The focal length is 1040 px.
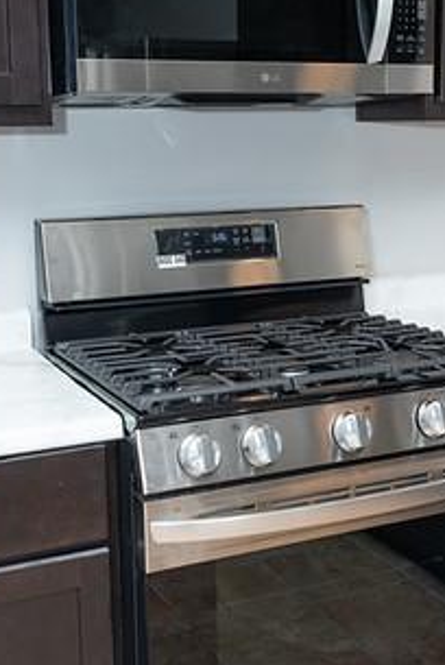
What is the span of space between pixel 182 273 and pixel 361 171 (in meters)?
0.56

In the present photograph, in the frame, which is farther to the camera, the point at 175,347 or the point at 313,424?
the point at 175,347

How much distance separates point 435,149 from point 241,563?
133cm

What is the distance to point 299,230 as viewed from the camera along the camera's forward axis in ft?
7.95

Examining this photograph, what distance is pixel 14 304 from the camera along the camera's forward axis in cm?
225

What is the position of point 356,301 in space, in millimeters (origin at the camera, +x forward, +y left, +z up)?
(2515, -327, 75)

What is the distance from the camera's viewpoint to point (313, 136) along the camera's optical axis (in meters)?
2.47

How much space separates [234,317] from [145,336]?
247 millimetres

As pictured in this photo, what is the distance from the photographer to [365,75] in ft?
6.73

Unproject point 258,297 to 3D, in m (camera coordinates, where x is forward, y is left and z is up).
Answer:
(2.40, -0.08, 0.08)

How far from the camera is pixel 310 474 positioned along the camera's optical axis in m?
1.76

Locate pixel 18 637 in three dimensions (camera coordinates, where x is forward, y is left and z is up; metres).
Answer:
(1.75, 0.33, -0.50)

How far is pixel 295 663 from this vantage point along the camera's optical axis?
72.7 inches

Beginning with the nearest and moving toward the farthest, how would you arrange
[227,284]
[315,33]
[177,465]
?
1. [177,465]
2. [315,33]
3. [227,284]

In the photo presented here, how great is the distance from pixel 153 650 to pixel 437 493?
0.57 m

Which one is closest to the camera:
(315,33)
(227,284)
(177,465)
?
(177,465)

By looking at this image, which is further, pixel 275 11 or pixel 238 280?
pixel 238 280

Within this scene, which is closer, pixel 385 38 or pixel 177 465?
pixel 177 465

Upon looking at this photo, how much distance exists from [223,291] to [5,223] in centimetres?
50

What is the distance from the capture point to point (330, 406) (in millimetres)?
1769

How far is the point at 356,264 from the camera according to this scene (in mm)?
2493

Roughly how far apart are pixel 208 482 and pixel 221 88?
2.44 feet

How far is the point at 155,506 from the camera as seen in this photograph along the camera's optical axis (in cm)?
168
